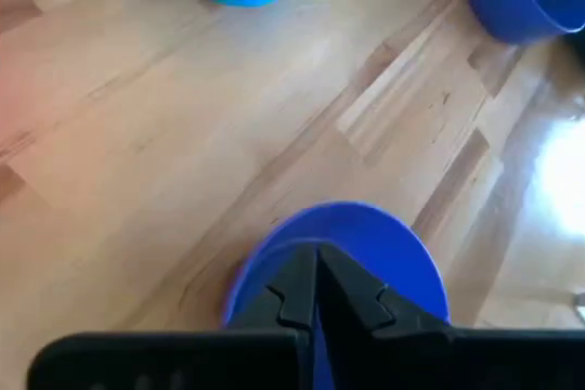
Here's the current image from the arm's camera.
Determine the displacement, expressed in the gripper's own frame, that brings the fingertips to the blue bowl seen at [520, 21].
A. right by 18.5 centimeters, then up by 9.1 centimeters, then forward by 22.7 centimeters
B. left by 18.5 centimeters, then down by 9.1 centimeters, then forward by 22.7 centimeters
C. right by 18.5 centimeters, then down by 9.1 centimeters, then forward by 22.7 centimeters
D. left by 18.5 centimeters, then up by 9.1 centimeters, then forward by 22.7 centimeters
A. right by 18.5 centimeters, then up by 9.1 centimeters, then forward by 22.7 centimeters
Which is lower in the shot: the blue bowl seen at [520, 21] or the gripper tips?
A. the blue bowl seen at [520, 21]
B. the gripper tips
B. the gripper tips
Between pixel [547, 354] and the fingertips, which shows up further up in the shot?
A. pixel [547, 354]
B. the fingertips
B. the fingertips
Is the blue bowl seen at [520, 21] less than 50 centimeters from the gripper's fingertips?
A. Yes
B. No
A. Yes
